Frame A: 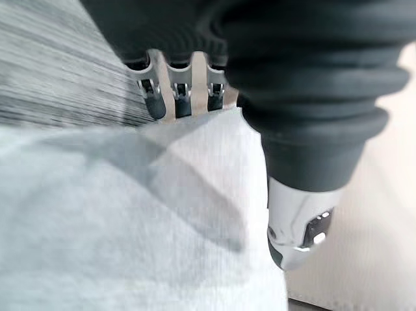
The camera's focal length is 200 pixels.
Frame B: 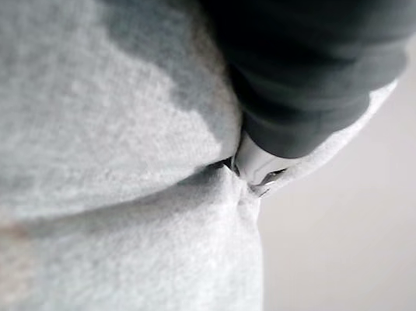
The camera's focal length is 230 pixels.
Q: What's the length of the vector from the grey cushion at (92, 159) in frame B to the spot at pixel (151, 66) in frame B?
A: around 0.03 meters
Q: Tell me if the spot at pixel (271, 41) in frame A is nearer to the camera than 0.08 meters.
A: yes
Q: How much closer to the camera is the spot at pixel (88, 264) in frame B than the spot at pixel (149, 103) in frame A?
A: 0.08 meters
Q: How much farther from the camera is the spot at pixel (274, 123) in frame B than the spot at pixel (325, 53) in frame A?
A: 0.02 meters
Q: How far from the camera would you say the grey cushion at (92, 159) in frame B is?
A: around 0.06 meters
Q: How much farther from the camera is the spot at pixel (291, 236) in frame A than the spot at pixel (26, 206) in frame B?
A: 0.02 meters
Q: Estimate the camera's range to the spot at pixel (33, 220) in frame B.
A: around 0.06 meters
